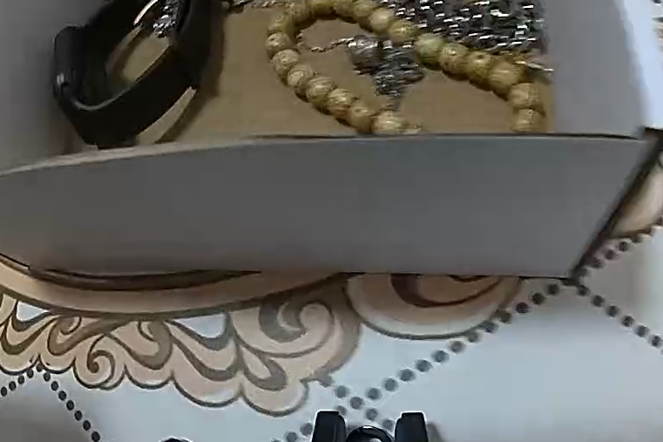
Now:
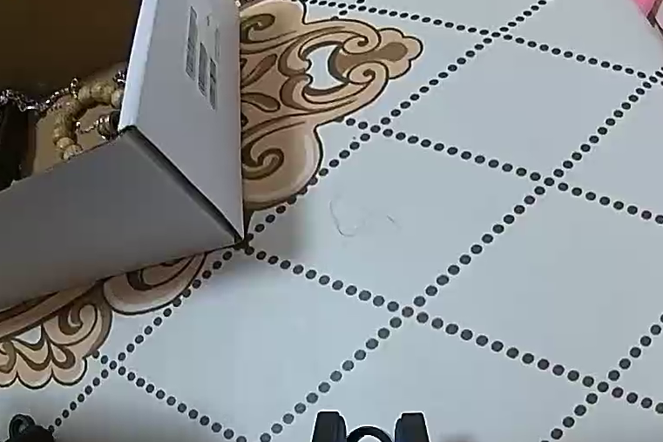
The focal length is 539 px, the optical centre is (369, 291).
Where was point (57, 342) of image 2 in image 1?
[255, 346]
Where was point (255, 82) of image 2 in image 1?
hidden
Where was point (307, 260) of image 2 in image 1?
[654, 322]
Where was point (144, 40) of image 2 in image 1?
out of view
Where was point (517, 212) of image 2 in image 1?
out of view
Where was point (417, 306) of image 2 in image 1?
out of view
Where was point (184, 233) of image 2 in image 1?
[531, 255]
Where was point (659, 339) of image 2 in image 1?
out of view
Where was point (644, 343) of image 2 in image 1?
out of view
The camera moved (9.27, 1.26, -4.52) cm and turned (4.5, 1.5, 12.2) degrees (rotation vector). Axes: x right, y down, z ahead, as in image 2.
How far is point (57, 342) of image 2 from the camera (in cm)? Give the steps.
Same point in image 1: (255, 346)
Lens distortion: too large to triangulate
Depth by eye ≈ 18.5 cm
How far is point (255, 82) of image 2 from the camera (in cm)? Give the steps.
Same point in image 1: hidden, so can't triangulate
Depth by eye ≈ 20.4 cm
